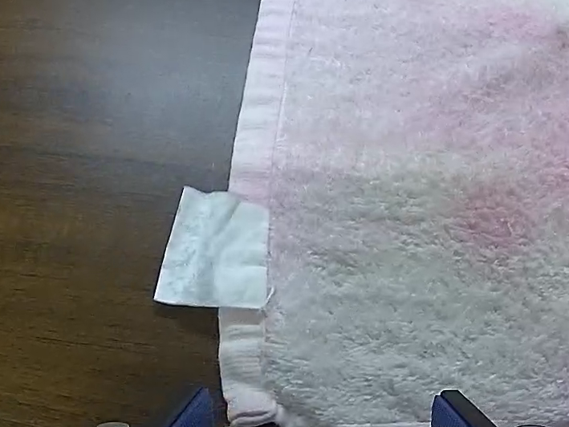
Find the white label in the image. Is the pink towel @ 448,201 to the right or left of it?
Right
Would a finger opening of 1cm be wide enough for the white label?
No
